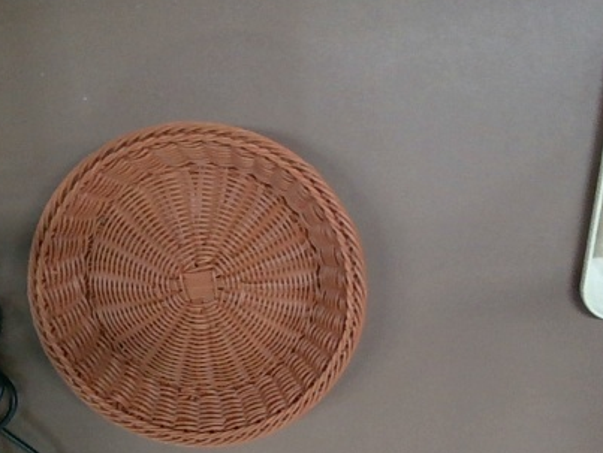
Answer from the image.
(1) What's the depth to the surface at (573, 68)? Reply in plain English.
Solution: The picture puts the surface at (573, 68) at a depth of 53.5 centimetres.
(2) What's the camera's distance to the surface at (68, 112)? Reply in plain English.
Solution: The depth at the surface at (68, 112) is 51.5 centimetres.
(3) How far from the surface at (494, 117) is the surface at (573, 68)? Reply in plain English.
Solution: The actual distance between the surface at (573, 68) and the surface at (494, 117) is close to 7.5 centimetres.
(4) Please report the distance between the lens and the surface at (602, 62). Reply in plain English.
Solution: The surface at (602, 62) sits 53.5 centimetres from the camera.
